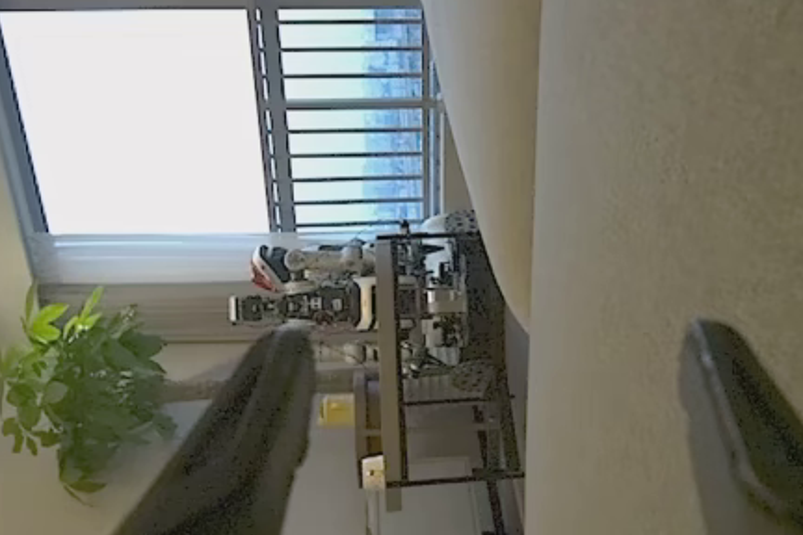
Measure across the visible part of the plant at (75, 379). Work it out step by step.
Actual span ≈ 67.9 cm
Opposite edges: (6, 435), (140, 329)
Span in pixels = √((140 - 6)² + (435 - 329)²) = 171 px
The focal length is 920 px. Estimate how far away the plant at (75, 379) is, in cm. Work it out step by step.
Depth = focal length × actual span / span in pixels = 920 × 67.9 / 171 = 365.3 cm
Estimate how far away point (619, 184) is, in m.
0.285
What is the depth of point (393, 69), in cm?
427.5
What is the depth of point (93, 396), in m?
3.752
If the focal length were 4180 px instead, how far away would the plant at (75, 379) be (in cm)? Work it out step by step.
Depth = focal length × actual span / span in pixels = 4180 × 67.9 / 171 = 1659.8 cm
